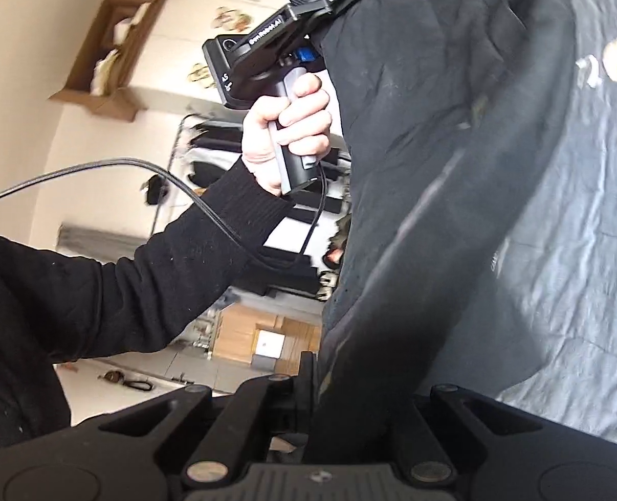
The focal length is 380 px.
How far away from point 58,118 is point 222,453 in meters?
2.90

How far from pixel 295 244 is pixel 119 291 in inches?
90.43

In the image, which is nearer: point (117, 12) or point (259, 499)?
point (259, 499)

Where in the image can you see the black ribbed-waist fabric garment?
[425, 142]

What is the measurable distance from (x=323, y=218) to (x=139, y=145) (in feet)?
4.64

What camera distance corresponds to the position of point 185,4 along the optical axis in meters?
2.03

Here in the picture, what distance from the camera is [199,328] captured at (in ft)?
12.20

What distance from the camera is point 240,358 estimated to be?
3808 millimetres

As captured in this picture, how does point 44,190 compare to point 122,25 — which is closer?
point 122,25

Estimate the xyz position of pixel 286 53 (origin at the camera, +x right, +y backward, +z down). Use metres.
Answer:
(-0.020, -0.291, -0.167)

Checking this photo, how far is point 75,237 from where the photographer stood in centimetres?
238.1

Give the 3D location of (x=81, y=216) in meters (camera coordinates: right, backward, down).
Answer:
(-1.643, -2.395, -0.265)

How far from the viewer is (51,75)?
180.6 centimetres

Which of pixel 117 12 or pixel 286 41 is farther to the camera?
pixel 117 12

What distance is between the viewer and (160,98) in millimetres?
2192

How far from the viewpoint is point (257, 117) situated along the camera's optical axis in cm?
32.6

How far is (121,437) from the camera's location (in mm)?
59

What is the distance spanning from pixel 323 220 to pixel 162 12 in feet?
6.09
